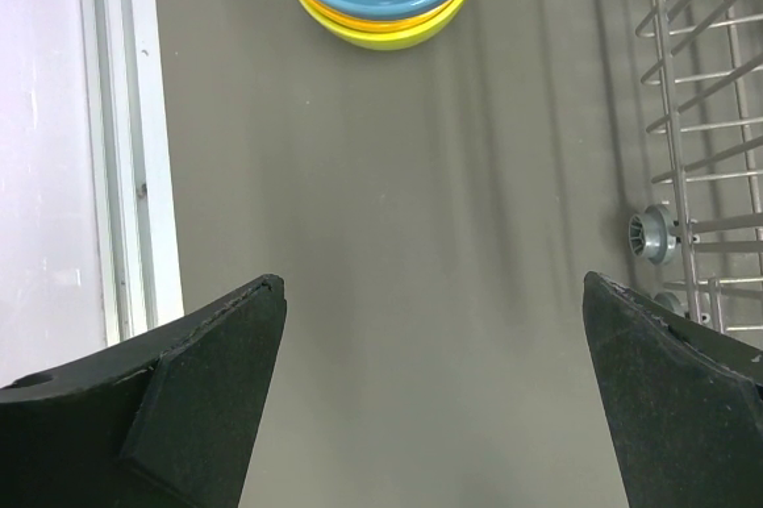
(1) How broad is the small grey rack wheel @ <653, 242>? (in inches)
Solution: Something like 0.9 inches.
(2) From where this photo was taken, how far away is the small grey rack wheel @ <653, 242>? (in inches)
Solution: The depth is 12.1 inches.
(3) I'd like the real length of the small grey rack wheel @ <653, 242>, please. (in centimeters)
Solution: I'd guess 3.4 centimeters.
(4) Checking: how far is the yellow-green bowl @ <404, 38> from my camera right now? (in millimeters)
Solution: The depth is 280 millimeters.
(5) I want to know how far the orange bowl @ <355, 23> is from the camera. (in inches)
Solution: The camera is 10.3 inches from the orange bowl @ <355, 23>.
